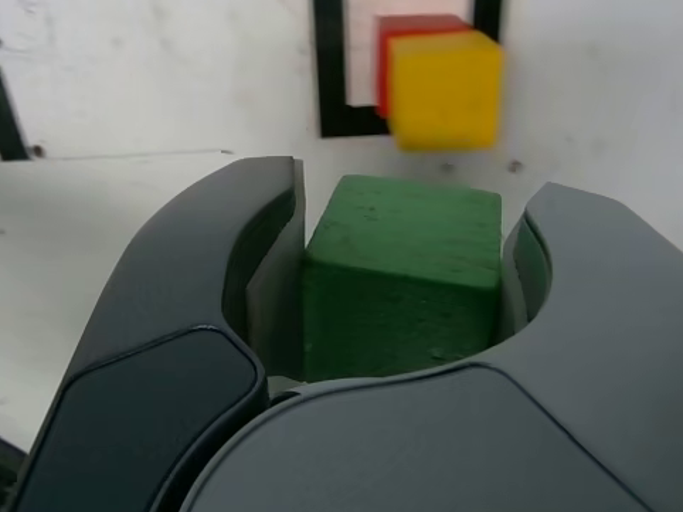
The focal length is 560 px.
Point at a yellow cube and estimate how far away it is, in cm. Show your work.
Pixel: (445, 75)
Opposite edges: (391, 90), (500, 90)
Size in the image = 500 - 391 = 109 px
Real size ≈ 4.2 cm
Distance = focal length × real size / size in the image = 560 × 4.2 / 109 = 21.6 cm
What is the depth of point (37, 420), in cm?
43.6
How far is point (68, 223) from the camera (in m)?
0.347
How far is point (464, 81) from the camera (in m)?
0.213
